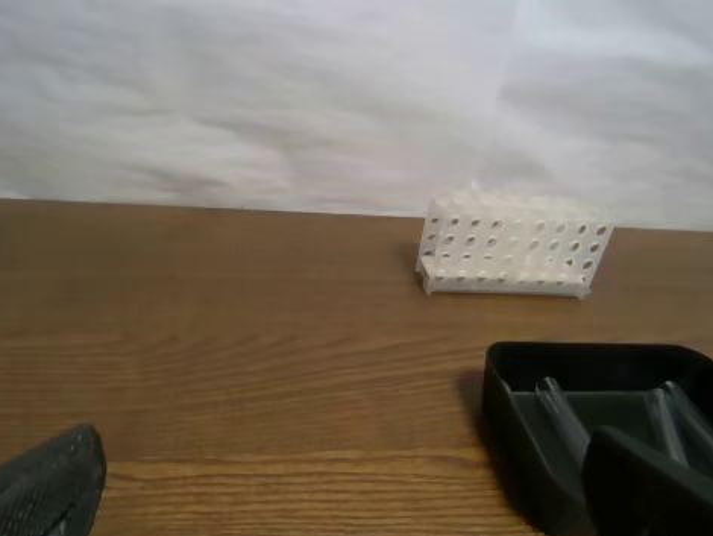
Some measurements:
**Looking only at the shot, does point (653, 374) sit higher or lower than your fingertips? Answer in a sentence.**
In the shot, point (653, 374) appears higher than the fingertips.

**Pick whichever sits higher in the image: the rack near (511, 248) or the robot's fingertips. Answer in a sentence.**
In the image, the rack near (511, 248) appears higher than the robot's fingertips.

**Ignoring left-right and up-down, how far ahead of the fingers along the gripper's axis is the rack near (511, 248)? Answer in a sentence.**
Along the gripper's pointing direction, the rack near (511, 248) lies ahead of the fingertips by 38.2 cm.

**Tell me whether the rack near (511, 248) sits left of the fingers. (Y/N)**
N.

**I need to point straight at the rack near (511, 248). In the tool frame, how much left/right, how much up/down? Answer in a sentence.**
In gripper coordinates, pointing the fingers straight at the rack near (511, 248) calls for a shift of 15.9 cm right and 11.8 cm down.

